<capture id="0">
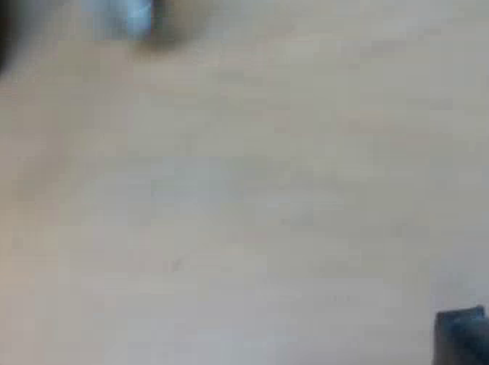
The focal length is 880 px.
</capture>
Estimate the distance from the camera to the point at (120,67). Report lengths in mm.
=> about 360 mm
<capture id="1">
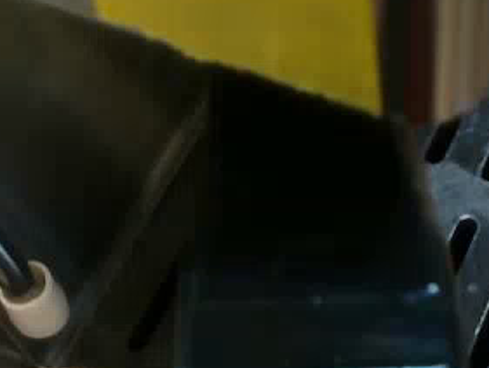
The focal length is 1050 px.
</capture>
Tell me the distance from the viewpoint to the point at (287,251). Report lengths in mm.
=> about 106 mm
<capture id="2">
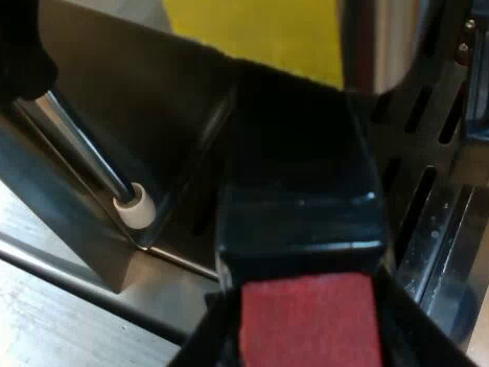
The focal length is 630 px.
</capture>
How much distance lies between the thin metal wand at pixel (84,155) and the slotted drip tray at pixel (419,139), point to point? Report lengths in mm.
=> about 140 mm
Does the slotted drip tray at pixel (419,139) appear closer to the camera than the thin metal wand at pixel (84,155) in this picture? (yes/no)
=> no
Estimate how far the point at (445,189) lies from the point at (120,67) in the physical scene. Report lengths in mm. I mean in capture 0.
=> about 137 mm
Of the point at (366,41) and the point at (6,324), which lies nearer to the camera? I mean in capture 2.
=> the point at (366,41)
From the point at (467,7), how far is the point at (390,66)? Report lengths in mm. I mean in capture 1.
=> about 7 mm
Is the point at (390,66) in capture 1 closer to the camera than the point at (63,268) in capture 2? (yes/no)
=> yes
